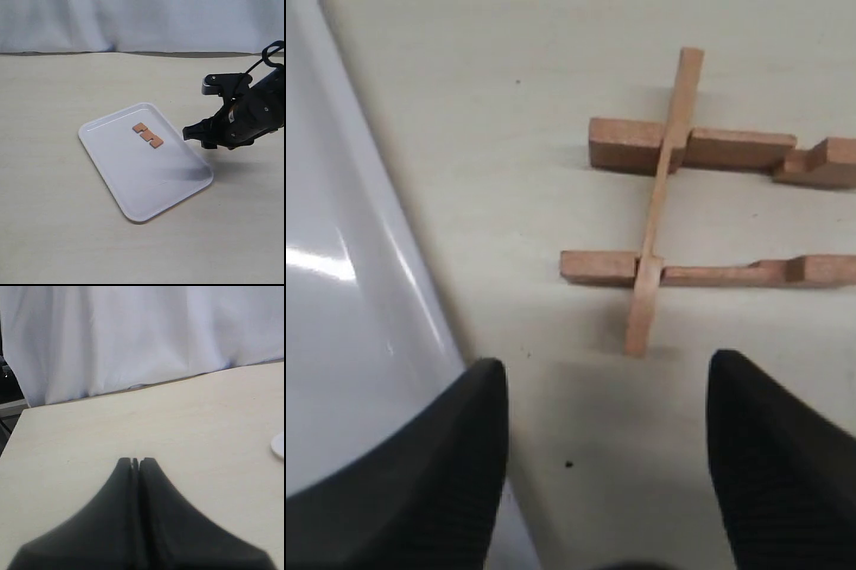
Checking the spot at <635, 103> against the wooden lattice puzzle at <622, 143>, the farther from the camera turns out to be the spot at <635, 103>.
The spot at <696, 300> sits 0.162 m from the camera.
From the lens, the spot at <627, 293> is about 0.164 m away.
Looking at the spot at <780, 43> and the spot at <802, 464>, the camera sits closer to the spot at <802, 464>.
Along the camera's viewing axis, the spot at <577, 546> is 0.159 m out.
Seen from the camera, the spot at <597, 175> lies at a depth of 0.167 m.
